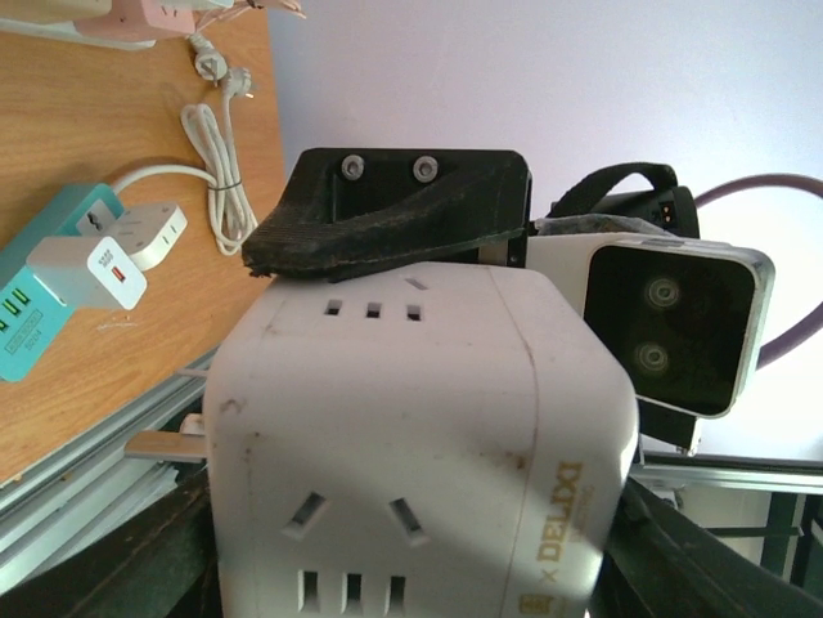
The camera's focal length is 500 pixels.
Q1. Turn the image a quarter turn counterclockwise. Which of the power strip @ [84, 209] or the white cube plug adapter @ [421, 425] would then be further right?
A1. the white cube plug adapter

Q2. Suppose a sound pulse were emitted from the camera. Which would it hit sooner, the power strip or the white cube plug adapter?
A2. the white cube plug adapter

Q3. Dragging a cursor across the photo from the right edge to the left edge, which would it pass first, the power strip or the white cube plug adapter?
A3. the white cube plug adapter

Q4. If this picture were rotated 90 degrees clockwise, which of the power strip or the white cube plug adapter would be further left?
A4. the white cube plug adapter

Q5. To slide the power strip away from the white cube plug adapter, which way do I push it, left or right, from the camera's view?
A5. left

